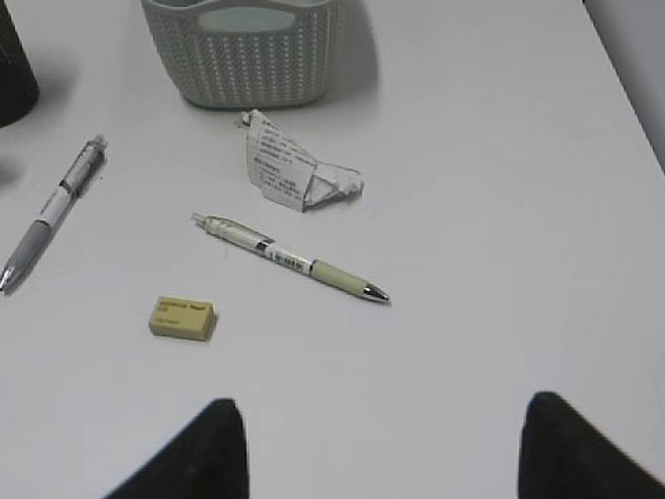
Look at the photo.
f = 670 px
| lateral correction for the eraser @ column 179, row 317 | Left by 12 centimetres. |
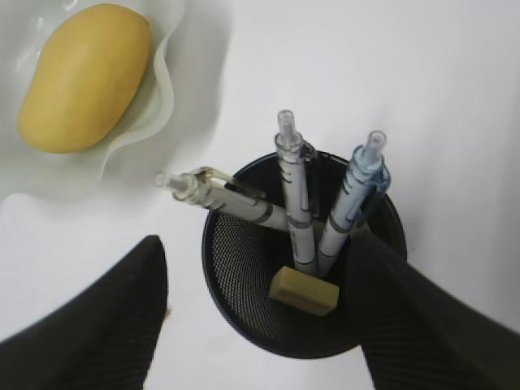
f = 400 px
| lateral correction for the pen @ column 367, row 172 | Right by 4 centimetres. |
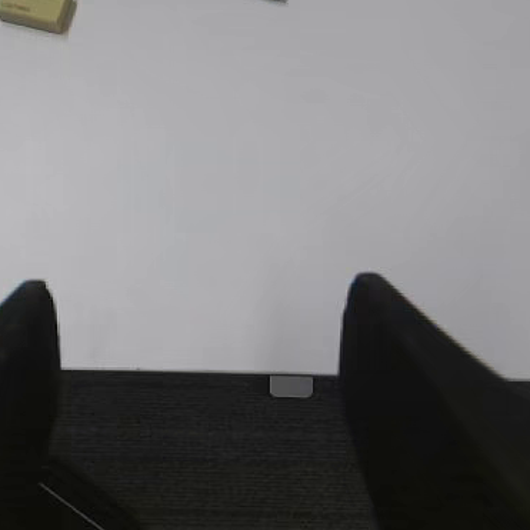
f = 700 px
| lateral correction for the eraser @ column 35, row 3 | Left by 8 centimetres. |
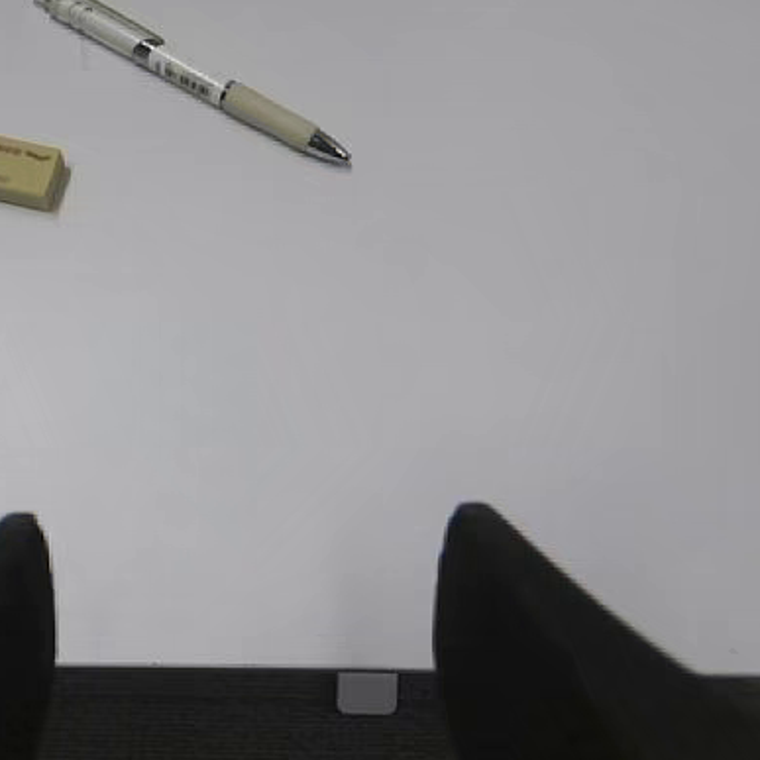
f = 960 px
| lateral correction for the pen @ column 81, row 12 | Left by 6 centimetres. |
